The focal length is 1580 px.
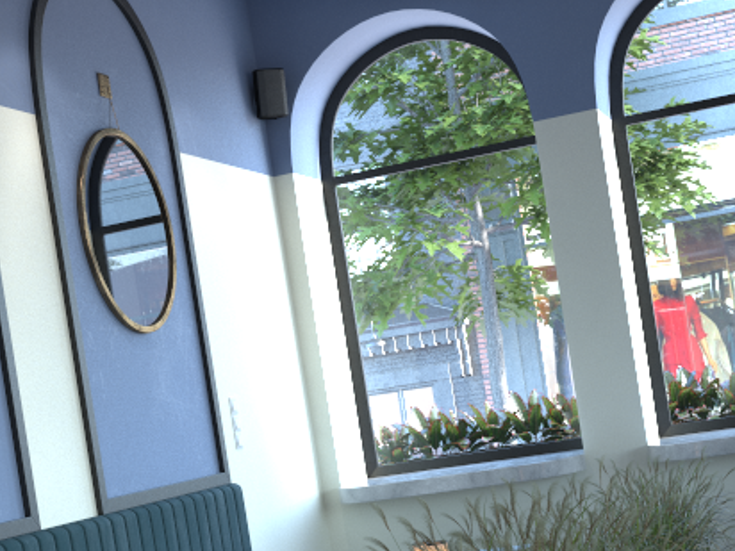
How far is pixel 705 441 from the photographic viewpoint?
7.48 metres

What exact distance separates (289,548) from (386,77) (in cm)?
270

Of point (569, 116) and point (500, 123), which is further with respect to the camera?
point (500, 123)

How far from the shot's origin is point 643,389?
8009 mm

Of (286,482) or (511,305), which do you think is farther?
(511,305)

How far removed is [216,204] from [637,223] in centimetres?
226

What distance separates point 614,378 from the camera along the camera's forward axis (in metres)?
7.92

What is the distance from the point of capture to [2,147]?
570 centimetres

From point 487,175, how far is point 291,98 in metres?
1.13

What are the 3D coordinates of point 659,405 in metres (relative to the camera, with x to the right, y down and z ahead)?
(1.52, 0.68, 8.32)

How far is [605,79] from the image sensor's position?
8.35 metres

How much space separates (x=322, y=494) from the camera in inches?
328

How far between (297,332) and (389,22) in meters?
1.70

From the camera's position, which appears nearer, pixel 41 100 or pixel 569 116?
pixel 41 100

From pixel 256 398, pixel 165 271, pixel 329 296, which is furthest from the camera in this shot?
pixel 329 296

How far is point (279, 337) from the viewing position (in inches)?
319

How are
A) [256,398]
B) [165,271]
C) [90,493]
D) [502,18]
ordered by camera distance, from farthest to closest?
[502,18] > [256,398] > [165,271] > [90,493]

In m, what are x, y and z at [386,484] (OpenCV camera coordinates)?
(0.10, 1.05, 7.93)

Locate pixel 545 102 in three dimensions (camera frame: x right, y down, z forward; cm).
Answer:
(88, -85, 807)

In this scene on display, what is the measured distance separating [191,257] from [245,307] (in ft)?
2.20

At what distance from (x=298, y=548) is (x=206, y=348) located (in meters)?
1.34

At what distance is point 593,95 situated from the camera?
800 cm

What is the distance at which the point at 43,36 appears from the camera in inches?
243
